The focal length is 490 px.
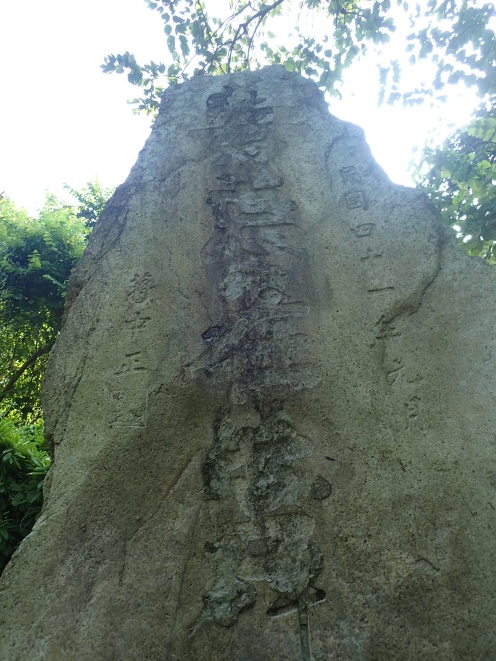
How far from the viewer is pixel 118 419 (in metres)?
1.86

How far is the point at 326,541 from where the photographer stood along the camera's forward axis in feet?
5.24

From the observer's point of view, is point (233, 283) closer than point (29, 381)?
Yes

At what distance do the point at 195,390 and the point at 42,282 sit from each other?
410cm

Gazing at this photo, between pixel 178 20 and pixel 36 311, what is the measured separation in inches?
129

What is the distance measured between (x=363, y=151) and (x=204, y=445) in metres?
1.48

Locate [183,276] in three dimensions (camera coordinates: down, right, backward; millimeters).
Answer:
(-231, -275, -2106)

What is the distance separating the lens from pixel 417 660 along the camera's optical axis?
139 centimetres

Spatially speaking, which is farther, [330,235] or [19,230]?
[19,230]

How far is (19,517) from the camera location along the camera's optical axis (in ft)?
9.67

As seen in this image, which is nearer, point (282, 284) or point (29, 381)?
point (282, 284)

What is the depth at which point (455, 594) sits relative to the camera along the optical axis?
146 cm

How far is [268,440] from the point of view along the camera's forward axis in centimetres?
179

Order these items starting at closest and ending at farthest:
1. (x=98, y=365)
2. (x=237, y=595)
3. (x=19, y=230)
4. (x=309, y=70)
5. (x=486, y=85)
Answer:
1. (x=237, y=595)
2. (x=98, y=365)
3. (x=486, y=85)
4. (x=309, y=70)
5. (x=19, y=230)

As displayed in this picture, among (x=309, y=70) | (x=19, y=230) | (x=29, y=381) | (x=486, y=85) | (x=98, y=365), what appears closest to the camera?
(x=98, y=365)

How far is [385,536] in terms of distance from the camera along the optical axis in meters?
1.57

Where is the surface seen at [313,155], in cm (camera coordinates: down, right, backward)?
(-81, 30, -230)

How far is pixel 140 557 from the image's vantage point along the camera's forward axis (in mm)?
1622

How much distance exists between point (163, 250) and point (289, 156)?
755mm

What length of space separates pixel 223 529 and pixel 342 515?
400mm

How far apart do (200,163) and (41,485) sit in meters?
2.05

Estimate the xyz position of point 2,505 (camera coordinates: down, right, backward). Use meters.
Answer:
(1.04, -1.46, -2.95)

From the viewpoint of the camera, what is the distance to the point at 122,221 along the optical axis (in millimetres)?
2276
